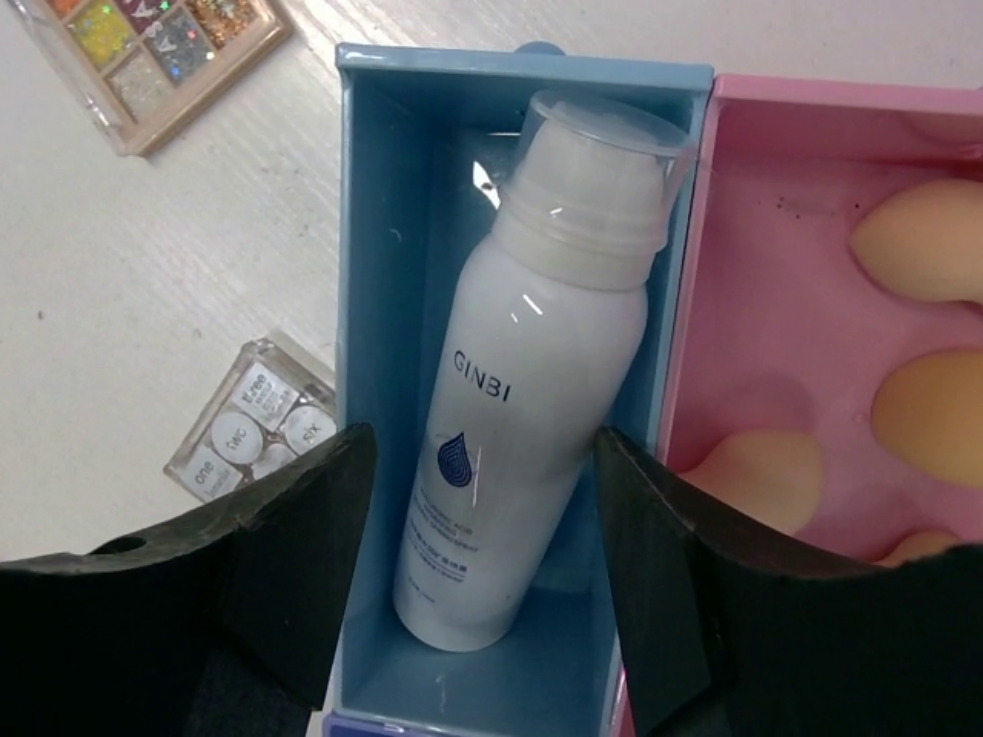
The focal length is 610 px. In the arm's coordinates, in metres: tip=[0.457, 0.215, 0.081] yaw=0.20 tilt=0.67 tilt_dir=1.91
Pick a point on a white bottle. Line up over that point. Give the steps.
White bottle: at (530, 384)
Going straight down, the gripper lands at: (481, 441)
Error right in the image ≈ 0.013 m
Error up in the image ≈ 0.019 m
Image right, in the arm's axes = (cos(yaw), sin(yaw)) = (cos(0.20), sin(0.20)) = (0.980, 0.199)
Image up, in the arm's axes = (-sin(yaw), cos(yaw)) = (-0.199, 0.980)
Move = error right × image right + error up × image up = 0.013 × (0.980, 0.199) + 0.019 × (-0.199, 0.980) = (0.009, 0.021) m
Goal = tip + move = (0.457, 0.215) + (0.009, 0.021) = (0.466, 0.236) m
Length of the move = √(0.009² + 0.021²) = 0.023 m
Lined up to begin with (within 0.02 m)? 0.023 ≥ 0.02, so no
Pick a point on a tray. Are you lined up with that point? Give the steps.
Tray: at (369, 277)
Going straight down, the gripper lands at: (481, 441)
Error right in the image ≈ -0.028 m
Error up in the image ≈ 0.040 m
Image right, in the arm's axes = (cos(yaw), sin(yaw)) = (cos(0.20), sin(0.20)) = (0.980, 0.199)
Image up, in the arm's axes = (-sin(yaw), cos(yaw)) = (-0.199, 0.980)
Move = error right × image right + error up × image up = -0.028 × (0.980, 0.199) + 0.040 × (-0.199, 0.980) = (-0.035, 0.034) m
Goal = tip + move = (0.457, 0.215) + (-0.035, 0.034) = (0.422, 0.249) m
Length of the move = √((-0.035)² + 0.034²) = 0.049 m
Lined up (within 0.02 m)? 0.049 ≥ 0.02, so no
